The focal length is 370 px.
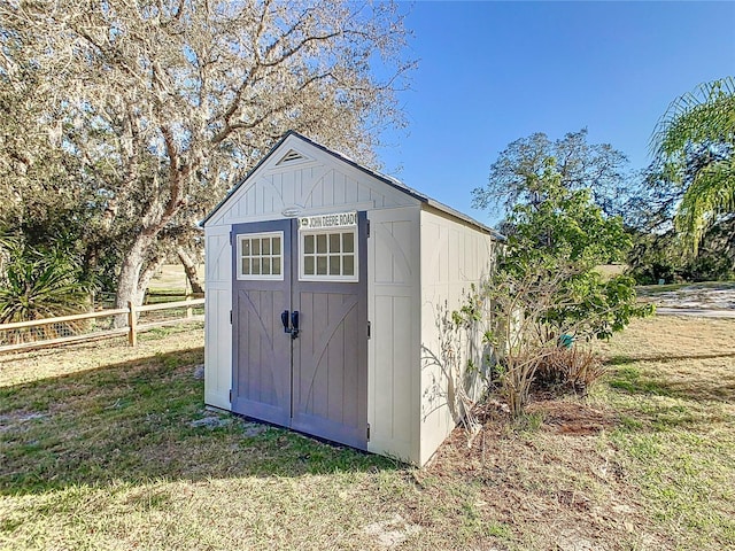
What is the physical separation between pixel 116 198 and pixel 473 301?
9.71 metres

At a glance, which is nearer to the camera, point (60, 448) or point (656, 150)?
point (60, 448)

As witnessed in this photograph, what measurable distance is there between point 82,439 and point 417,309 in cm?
356

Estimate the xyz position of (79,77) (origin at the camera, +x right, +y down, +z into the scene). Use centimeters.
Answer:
(-487, -335, 629)

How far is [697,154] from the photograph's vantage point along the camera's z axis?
10617 millimetres

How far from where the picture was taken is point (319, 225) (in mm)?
3543

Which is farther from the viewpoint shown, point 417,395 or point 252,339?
point 252,339

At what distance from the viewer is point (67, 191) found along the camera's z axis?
8.72 m

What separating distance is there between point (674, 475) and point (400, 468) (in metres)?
2.15

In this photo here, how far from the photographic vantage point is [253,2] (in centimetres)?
792

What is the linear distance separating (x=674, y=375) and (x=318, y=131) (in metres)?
8.36

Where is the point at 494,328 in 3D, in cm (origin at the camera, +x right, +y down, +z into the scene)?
(166, 70, 485)

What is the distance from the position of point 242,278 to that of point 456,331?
94.1 inches

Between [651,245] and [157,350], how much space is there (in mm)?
19829

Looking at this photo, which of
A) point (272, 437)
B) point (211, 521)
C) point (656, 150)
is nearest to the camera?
point (211, 521)

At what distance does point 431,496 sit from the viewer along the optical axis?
8.84 ft

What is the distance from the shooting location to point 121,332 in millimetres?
8055

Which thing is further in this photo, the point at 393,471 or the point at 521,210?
the point at 521,210

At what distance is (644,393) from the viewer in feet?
15.7

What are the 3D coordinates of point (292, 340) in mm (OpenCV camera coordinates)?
(-763, 658, 3771)

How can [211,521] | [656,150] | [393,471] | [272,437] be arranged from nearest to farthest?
[211,521]
[393,471]
[272,437]
[656,150]

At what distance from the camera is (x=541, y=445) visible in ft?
11.3

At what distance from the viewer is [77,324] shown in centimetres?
790
